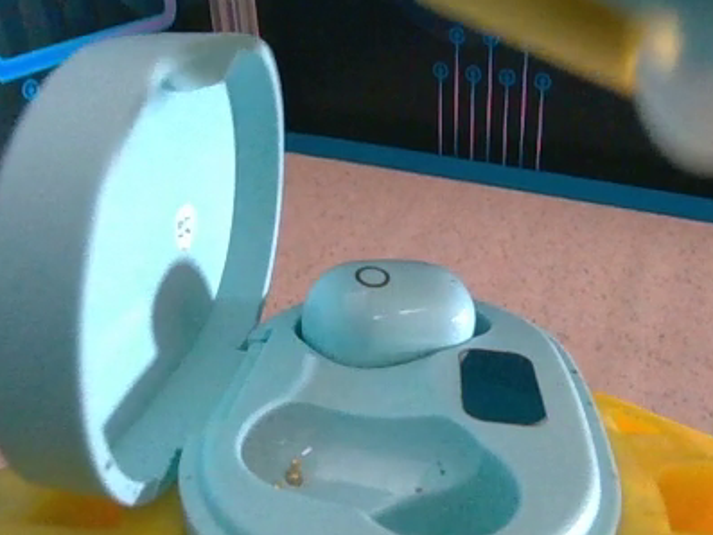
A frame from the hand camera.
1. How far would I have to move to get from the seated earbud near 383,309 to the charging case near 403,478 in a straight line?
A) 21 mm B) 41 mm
A
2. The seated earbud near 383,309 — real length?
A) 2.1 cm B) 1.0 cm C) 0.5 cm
A
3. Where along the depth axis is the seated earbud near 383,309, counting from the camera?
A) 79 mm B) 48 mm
A
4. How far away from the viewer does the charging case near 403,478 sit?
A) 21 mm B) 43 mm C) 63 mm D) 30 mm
C
